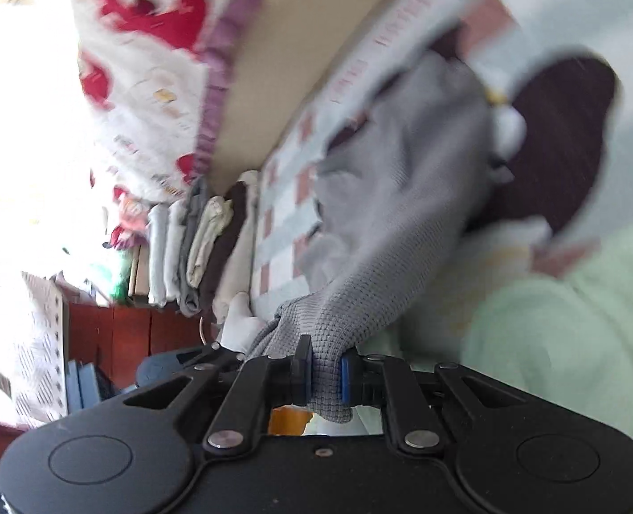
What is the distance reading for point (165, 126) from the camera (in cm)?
65.6

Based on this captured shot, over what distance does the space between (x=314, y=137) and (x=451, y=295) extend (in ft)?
1.391

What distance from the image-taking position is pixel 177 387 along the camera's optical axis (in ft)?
0.253

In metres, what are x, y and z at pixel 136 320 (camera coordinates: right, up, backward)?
(-0.579, -0.197, -0.923)

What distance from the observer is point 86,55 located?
42.4 cm

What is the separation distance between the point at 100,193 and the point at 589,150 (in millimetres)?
1401

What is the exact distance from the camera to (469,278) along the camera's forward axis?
0.216 meters

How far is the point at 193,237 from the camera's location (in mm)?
756

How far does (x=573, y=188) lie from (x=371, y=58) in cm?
36.6

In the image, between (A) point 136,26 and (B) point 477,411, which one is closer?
(B) point 477,411

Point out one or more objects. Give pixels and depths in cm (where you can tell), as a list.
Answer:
- grey garment (400, 191)
- red-printed quilt (151, 48): 42.7 cm

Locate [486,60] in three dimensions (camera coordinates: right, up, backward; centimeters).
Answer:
(14.7, 17.4, -21.8)

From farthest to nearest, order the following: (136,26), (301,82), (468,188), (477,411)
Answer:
1. (301,82)
2. (136,26)
3. (468,188)
4. (477,411)

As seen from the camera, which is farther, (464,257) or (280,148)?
(280,148)

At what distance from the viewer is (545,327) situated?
0.149m

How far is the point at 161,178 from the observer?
0.883m

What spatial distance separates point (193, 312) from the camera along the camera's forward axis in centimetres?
72.5

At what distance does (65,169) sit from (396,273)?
128.2 centimetres
